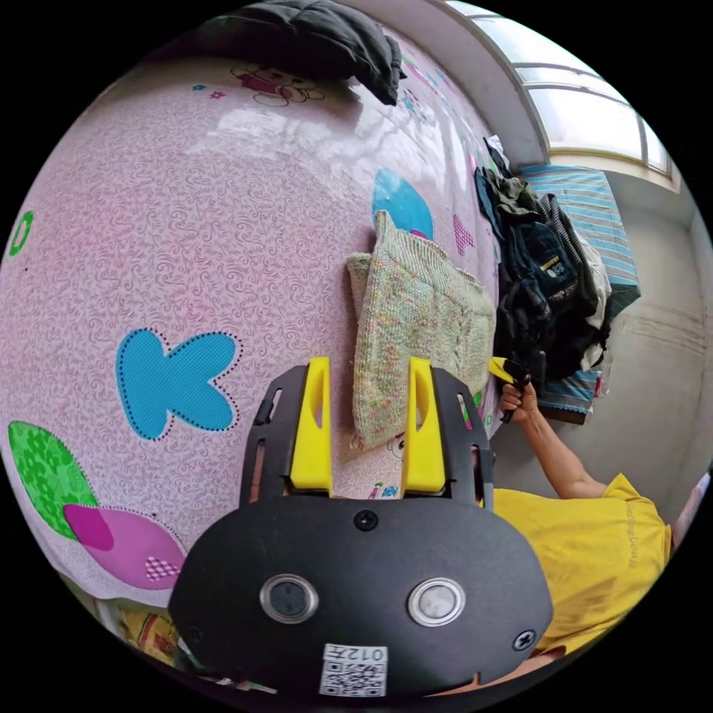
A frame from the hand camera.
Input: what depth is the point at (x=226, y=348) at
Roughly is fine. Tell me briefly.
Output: 14 cm or so.
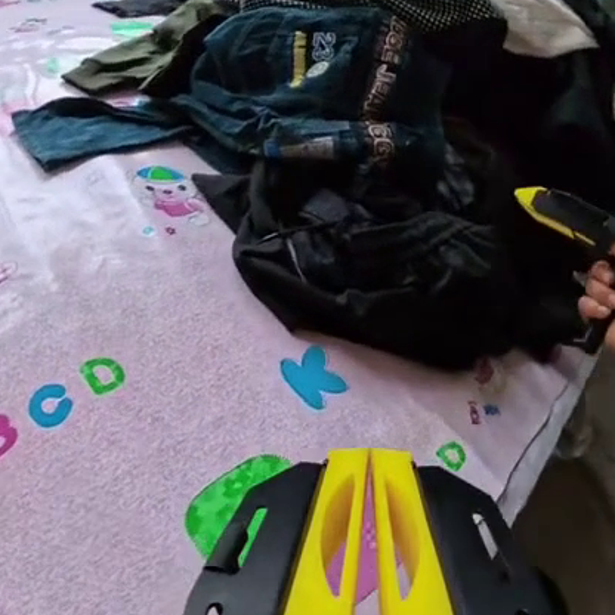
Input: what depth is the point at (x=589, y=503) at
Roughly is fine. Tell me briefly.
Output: 196 cm or so.
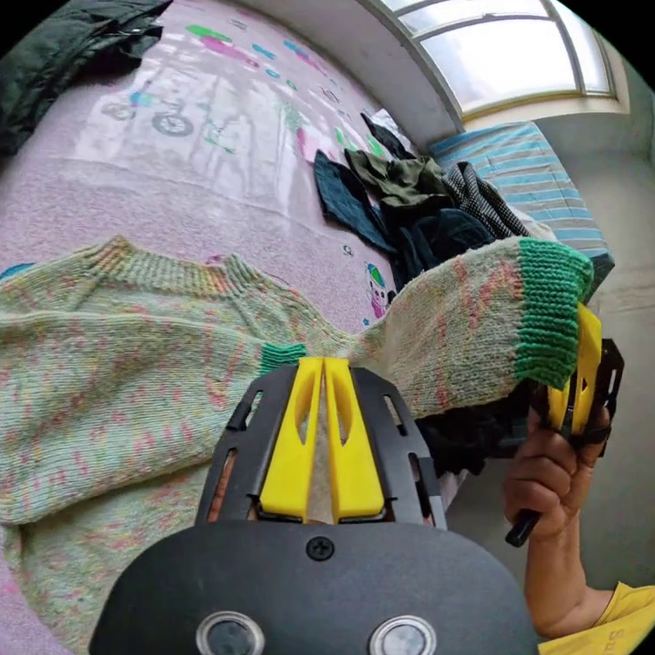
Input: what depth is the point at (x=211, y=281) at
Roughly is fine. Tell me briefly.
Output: 24 cm or so.
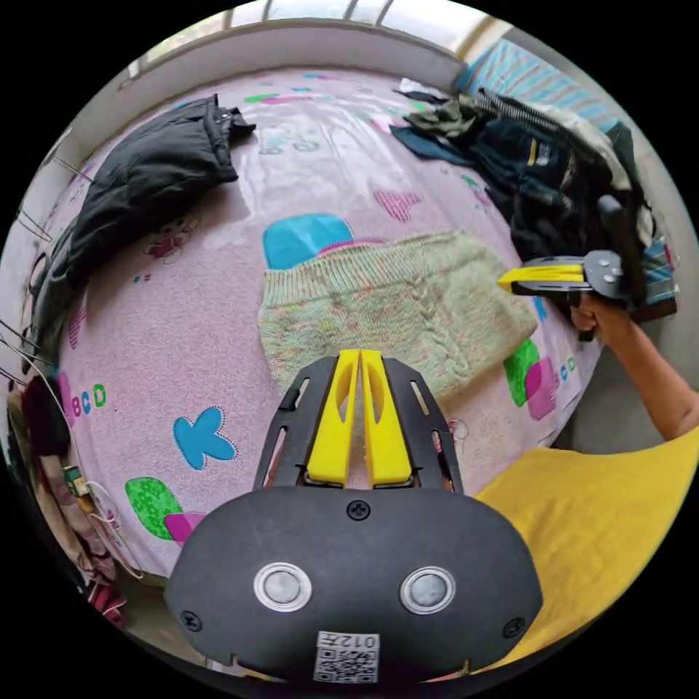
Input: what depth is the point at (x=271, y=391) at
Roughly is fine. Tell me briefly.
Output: 26 cm or so.
